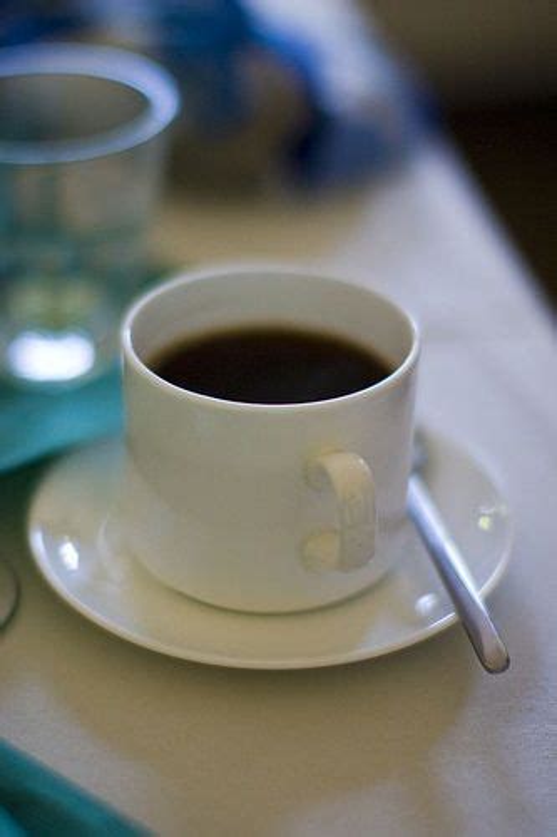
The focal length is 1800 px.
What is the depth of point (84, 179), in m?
0.605
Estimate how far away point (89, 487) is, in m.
0.534
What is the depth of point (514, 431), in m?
0.587
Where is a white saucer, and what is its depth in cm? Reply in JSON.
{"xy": [240, 631], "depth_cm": 48.1}
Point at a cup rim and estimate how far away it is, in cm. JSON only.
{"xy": [255, 405], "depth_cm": 46.1}
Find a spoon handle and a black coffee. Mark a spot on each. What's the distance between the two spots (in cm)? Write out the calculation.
Spoon handle: at (455, 578), depth ~ 48.7 cm
Black coffee: at (270, 365), depth ~ 52.7 cm
Difference in the image plane ~ 7.7 cm
Depth difference = 52.7 - 48.7 = 4.0 cm
Total distance = sqrt(difference in the image plane**2 + depth difference**2) = sqrt(7.7**2 + 4.0**2) = 8.7 cm
